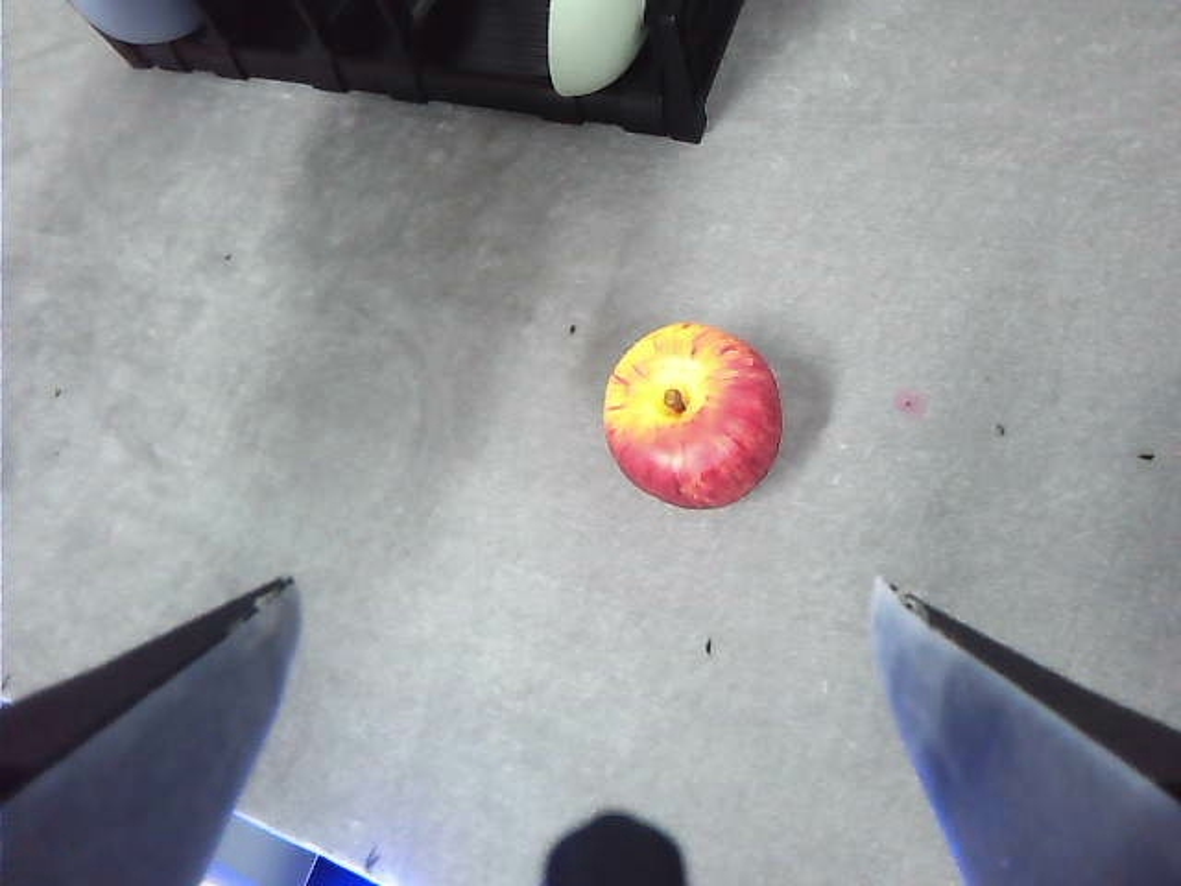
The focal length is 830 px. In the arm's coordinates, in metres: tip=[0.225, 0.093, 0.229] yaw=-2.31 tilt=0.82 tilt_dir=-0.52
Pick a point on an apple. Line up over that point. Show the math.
Apple: pixel (694, 412)
Where the gripper would land: (725, 729)
Error right in the picture ≈ 0.000 m
Error up in the picture ≈ 0.107 m
Picture right, in the arm's axes = (cos(yaw), sin(yaw)) = (cos(-2.31), sin(-2.31)) = (-0.674, -0.739)
Picture up, in the arm's axes = (-sin(yaw), cos(yaw)) = (0.739, -0.674)
Move = error right × picture right + error up × picture up = 0.000 × (-0.674, -0.739) + 0.107 × (0.739, -0.674) = (0.079, -0.072) m
Goal = tip + move = (0.225, 0.093) + (0.079, -0.072) = (0.304, 0.021) m
Distance to move = √(0.079² + (-0.072)²) = 0.107 m
Lined up already (within 0.02 m)? 0.107 ≥ 0.02, so no
